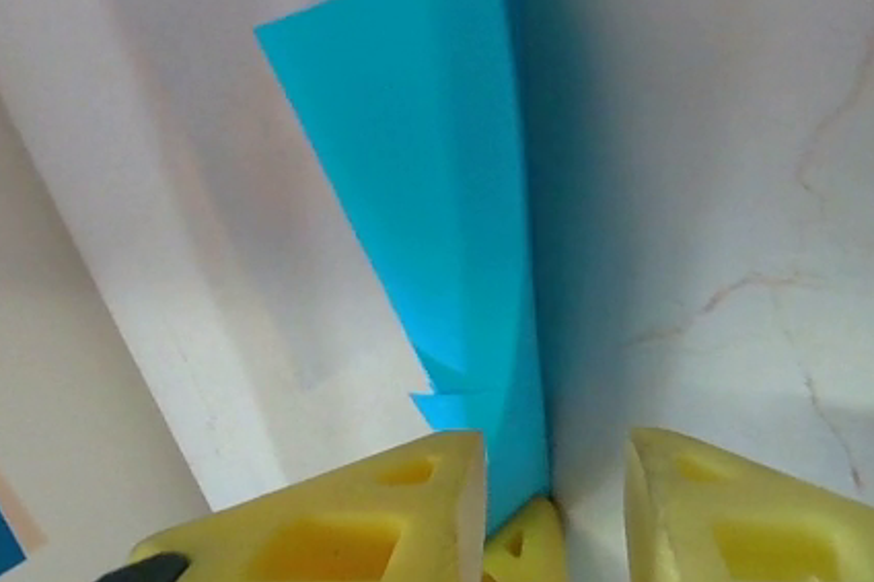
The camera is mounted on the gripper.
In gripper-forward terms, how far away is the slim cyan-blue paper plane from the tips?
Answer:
7.1 cm
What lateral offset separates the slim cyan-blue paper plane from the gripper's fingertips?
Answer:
2.1 cm to the left
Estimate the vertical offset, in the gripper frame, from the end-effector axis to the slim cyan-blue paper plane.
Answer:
3.3 cm up
